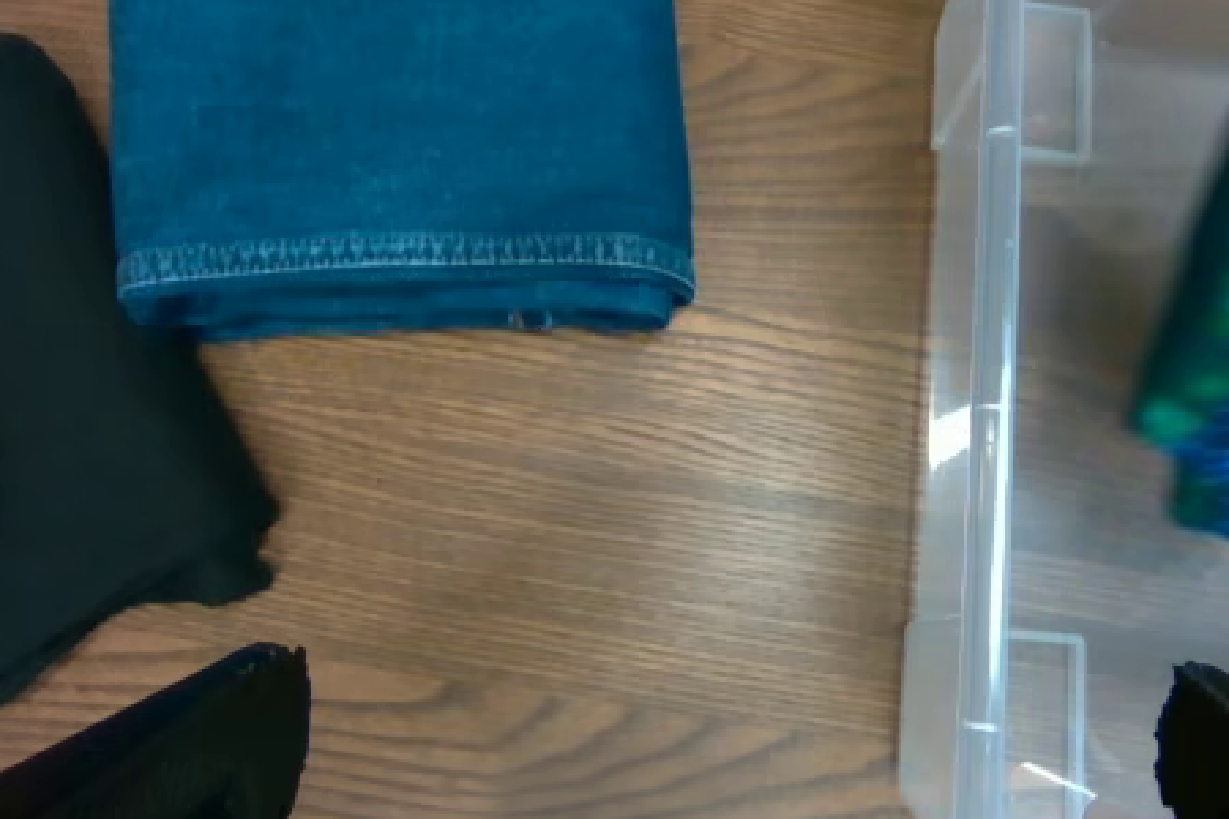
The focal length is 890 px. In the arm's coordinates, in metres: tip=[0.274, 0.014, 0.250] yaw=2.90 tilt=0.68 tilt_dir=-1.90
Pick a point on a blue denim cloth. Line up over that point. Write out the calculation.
Blue denim cloth: pixel (402, 159)
Going straight down, the gripper lands at: (679, 611)
Error right in the image ~ -0.104 m
Error up in the image ~ 0.158 m
Image right, in the arm's axes = (cos(yaw), sin(yaw)) = (cos(2.90), sin(2.90)) = (-0.971, 0.239)
Image up, in the arm's axes = (-sin(yaw), cos(yaw)) = (-0.239, -0.971)
Move = error right * image right + error up * image up = -0.104 * (-0.971, 0.239) + 0.158 * (-0.239, -0.971) = (0.063, -0.178) m
Target = tip + move = (0.274, 0.014) + (0.063, -0.178) = (0.337, -0.164) m
Length of the move = sqrt(0.063**2 + (-0.178)**2) = 0.189 m
Already lined up (within 0.02 m)? 0.189 >= 0.02, so no
